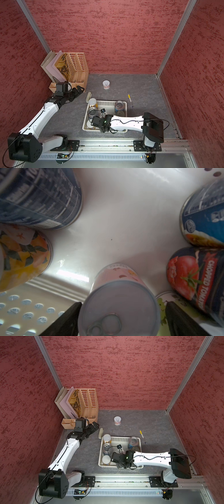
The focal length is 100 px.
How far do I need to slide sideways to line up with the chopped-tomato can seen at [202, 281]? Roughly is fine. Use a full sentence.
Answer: The left/right gap between the gripper fingers and the chopped-tomato can seen at [202, 281] measures 78 mm right.
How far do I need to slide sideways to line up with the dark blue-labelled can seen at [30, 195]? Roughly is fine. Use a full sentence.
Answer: The left/right gap between the gripper fingers and the dark blue-labelled can seen at [30, 195] measures 60 mm left.
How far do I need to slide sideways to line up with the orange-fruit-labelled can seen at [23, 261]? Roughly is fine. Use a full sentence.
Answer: The left/right gap between the gripper fingers and the orange-fruit-labelled can seen at [23, 261] measures 96 mm left.
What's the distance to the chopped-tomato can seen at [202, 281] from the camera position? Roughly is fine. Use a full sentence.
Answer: The picture puts the chopped-tomato can seen at [202, 281] at a depth of 95 mm.
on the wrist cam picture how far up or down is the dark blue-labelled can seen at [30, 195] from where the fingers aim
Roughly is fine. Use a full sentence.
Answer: According to the wrist camera, the dark blue-labelled can seen at [30, 195] sits relative to the claw's center line at 91 mm up.
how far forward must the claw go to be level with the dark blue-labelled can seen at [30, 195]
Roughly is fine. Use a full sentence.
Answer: The dark blue-labelled can seen at [30, 195] lies ahead of the gripper tips, along the gripper axis, by 8 mm.
